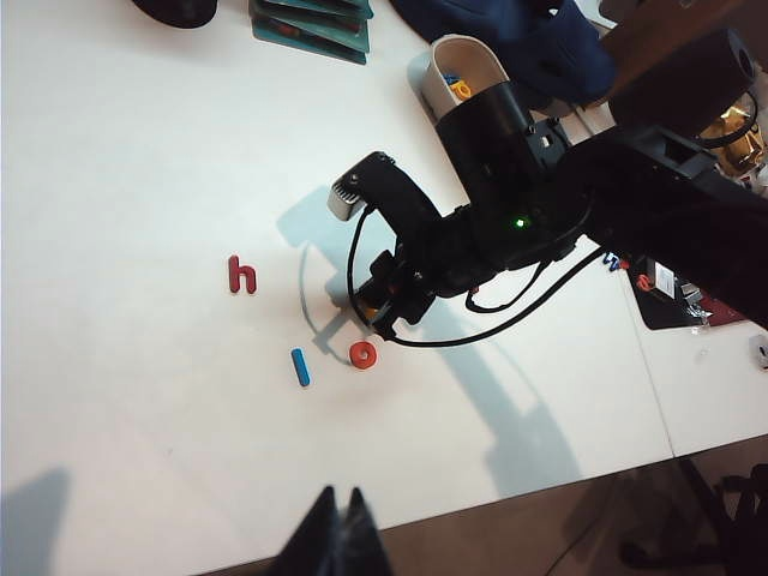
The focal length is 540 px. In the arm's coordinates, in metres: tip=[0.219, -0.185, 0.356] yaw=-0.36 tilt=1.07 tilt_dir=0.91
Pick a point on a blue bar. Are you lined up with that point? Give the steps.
Blue bar: pixel (297, 354)
Where the gripper would land, going straight down: (127, 555)
Offset right in the picture ≈ 0.094 m
Offset up in the picture ≈ 0.154 m
Picture right, in the arm's axes = (cos(yaw), sin(yaw)) = (cos(-0.36), sin(-0.36)) = (0.936, -0.352)
Picture up, in the arm's axes = (-sin(yaw), cos(yaw)) = (0.352, 0.936)
Move = offset right × picture right + offset up × picture up = 0.094 × (0.936, -0.352) + 0.154 × (0.352, 0.936) = (0.142, 0.111) m
Target = tip + move = (0.219, -0.185) + (0.142, 0.111) = (0.361, -0.074) m
Distance to move = √(0.142² + 0.111²) = 0.180 m
Lined up (within 0.02 m)? 0.180 ≥ 0.02, so no
